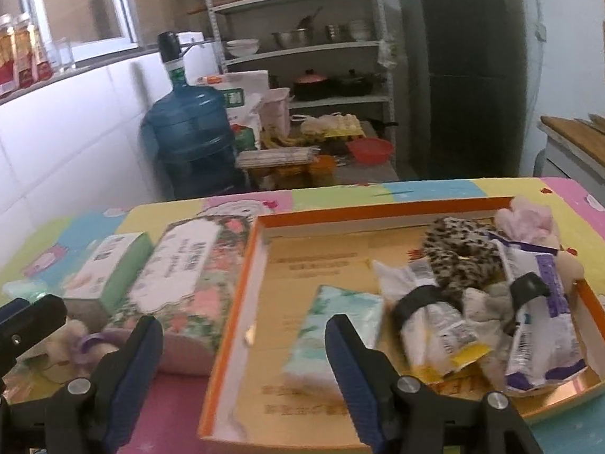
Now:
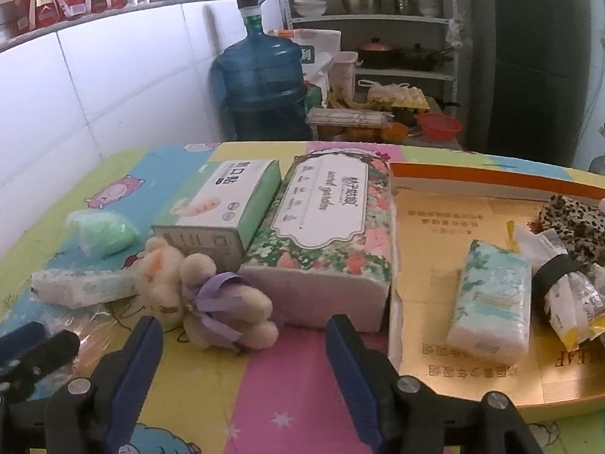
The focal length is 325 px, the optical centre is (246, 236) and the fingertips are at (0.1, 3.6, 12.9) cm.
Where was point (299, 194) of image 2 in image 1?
[154, 263]
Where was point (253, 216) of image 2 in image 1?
[116, 287]
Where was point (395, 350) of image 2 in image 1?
[232, 392]
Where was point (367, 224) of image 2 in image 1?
[199, 287]
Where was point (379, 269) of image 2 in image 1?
[197, 327]
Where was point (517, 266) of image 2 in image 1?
[360, 306]
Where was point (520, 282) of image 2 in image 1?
[362, 322]
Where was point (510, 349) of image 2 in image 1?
[331, 389]
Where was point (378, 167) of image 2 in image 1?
[233, 228]
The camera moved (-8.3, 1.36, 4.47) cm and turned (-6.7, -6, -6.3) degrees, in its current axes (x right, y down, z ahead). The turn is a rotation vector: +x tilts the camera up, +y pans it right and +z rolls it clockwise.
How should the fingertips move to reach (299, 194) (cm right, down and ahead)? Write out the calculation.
In image 1: (154, 263)
Lens distortion: small
Corrected for the turn = (154, 263) rotated by (6.7, 6, 6.3) degrees = (190, 217)
Parallax in x = 190 − 299 = -109 px
Pixels from centre = 190 − 246 = -56 px
Depth = (focal length × move right − pixels from centre × move ahead) / parallax = (325 × (-8.3) − (-56) × 4.47) / (-109) = (-2697.5 − (-250.32)) / (-109) = -2447.18 / (-109) = 22.5 cm
Right of the camera = (x − centre x) × depth / focal length = (299 − 246) × 22.5 / 325 = 3.7 cm
Down from the camera = (y − centre y) × depth / focal length = (194 − 236) × 22.5 / 325 = -2.9 cm
Offset = (right, down, depth) − fingertips = (3.7, -2.9, 22.5) − (0.1, 3.6, 12.9) = (3.6, -6.5, 9.6) cm
Would the fingertips close on that exact spot? no
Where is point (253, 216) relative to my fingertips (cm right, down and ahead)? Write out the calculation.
In image 1: (116, 287)
Lens distortion: too large to triangulate
Estimated depth ≈ 20.5 cm
Right of the camera = (x − centre x) × depth / focal length = (253 − 246) × 20.5 / 325 = 0.4 cm
Down from the camera = (y − centre y) × depth / focal length = (216 − 236) × 20.5 / 325 = -1.3 cm
Offset = (right, down, depth) − fingertips = (0.4, -1.3, 20.5) − (0.1, 3.6, 12.9) = (0.3, -4.9, 7.6) cm
Would the fingertips close on that exact spot? no
